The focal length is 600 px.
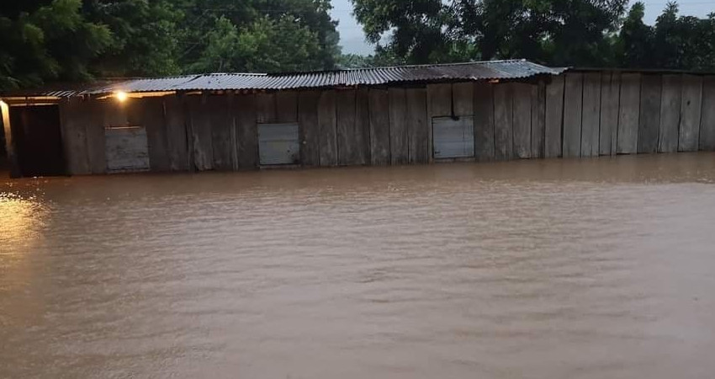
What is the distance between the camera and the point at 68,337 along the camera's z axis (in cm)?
416

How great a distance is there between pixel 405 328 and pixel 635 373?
55.7 inches

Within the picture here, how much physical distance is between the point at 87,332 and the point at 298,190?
6.47 metres

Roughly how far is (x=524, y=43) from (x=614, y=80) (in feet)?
24.4

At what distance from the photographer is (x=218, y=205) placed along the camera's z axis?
9.16m

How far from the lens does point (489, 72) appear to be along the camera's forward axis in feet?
45.5

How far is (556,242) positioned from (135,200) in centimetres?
697

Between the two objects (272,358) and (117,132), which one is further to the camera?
(117,132)

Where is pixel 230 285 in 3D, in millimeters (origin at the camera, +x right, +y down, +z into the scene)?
(-1084, 819, 5098)

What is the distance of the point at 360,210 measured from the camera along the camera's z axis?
829 centimetres

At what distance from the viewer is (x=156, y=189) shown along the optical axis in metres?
11.2

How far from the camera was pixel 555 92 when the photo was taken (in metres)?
13.9

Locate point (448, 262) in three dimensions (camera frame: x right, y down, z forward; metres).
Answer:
(0.85, 0.68, 5.56)

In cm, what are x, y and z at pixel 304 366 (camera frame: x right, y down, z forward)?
(-32, 106, 357)

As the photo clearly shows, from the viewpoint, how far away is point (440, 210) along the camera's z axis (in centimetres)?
812

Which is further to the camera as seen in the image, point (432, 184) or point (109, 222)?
point (432, 184)

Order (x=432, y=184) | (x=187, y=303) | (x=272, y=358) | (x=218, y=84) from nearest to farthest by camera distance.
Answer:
(x=272, y=358), (x=187, y=303), (x=432, y=184), (x=218, y=84)

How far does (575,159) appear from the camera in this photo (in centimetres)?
1370

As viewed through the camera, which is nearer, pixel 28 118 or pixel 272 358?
pixel 272 358

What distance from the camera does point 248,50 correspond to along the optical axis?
24.6m

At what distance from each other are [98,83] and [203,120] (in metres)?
3.25

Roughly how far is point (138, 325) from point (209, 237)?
8.63 ft

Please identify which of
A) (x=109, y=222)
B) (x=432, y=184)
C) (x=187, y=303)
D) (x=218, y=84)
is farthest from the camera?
(x=218, y=84)
